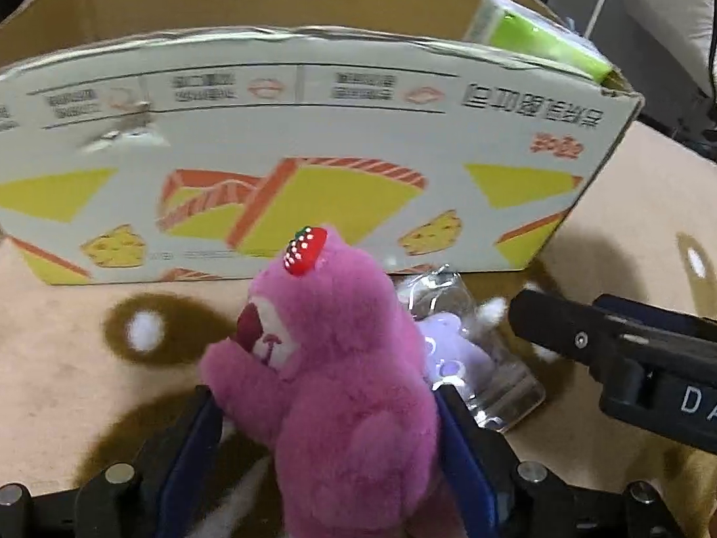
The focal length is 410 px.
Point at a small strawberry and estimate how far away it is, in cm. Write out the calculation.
Position in the image: (306, 247)
Edges: (291, 275), (315, 226)
Apparent span = sqrt((315 - 291)^2 + (275 - 226)^2) = 55 px
Real span ≈ 1.6 cm
Distance from the camera = focal length * real span / apparent span = 410 * 1.6 / 55 = 11.9 cm
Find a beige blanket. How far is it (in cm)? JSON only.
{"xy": [2, 353], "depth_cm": 14.7}
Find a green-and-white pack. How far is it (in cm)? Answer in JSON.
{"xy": [540, 36], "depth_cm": 10.2}
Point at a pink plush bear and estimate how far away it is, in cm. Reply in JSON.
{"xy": [331, 385], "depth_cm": 10.2}
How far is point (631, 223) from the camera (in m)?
0.230
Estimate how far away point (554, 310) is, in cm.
12.6
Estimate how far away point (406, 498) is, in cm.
9.1
